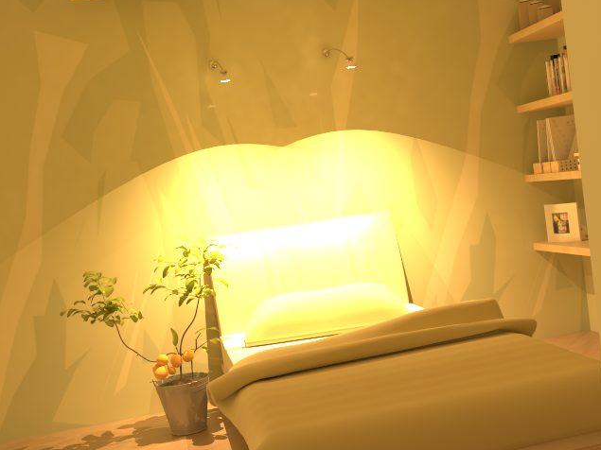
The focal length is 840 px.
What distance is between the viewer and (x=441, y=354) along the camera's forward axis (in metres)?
2.98

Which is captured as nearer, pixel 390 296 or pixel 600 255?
pixel 600 255

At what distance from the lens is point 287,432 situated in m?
2.30

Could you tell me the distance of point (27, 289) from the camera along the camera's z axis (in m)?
4.38

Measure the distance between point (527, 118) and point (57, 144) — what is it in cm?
260

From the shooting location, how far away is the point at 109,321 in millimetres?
4026

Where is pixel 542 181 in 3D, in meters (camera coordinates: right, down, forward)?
(1.42, -0.26, 4.85)

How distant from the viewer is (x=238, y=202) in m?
4.55

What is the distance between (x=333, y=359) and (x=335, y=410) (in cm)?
59

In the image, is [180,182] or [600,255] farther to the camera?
[180,182]

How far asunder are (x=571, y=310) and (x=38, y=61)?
3.27 m

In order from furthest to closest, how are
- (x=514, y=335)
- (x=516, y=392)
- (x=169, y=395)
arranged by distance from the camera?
(x=169, y=395)
(x=514, y=335)
(x=516, y=392)

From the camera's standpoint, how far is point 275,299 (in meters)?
4.18

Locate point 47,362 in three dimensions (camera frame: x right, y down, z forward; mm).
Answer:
(-1305, 715, 4403)

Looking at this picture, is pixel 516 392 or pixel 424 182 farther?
pixel 424 182

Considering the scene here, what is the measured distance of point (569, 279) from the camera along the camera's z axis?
4.89m

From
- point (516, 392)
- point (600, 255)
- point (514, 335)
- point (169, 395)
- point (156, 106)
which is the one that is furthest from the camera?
point (156, 106)

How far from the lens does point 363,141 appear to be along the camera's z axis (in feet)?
15.3

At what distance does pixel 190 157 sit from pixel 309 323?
119cm

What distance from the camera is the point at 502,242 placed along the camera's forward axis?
4.81 m

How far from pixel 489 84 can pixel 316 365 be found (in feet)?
7.95

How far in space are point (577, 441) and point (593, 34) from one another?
194cm

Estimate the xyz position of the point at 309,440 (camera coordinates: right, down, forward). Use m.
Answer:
(0.03, 0.59, 2.27)
